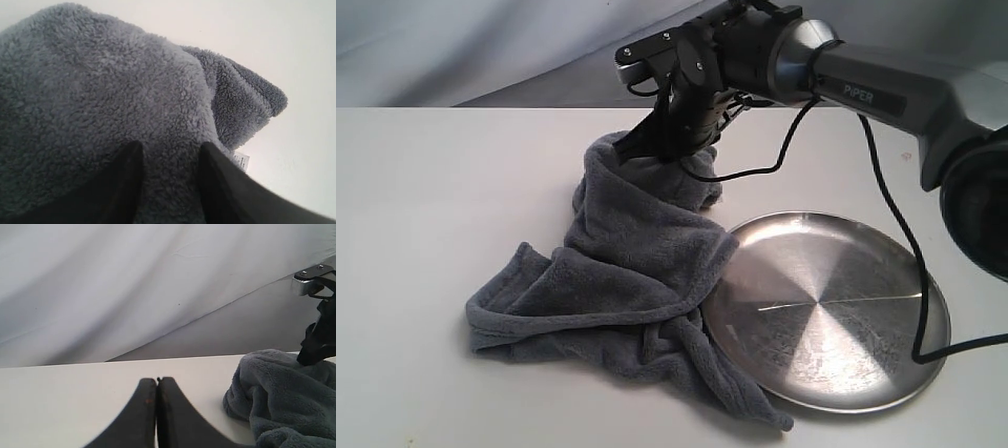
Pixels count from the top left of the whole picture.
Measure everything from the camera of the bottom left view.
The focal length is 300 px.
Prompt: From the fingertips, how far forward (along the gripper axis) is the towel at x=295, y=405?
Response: 6.3 in

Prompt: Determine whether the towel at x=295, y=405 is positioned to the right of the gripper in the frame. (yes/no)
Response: Yes

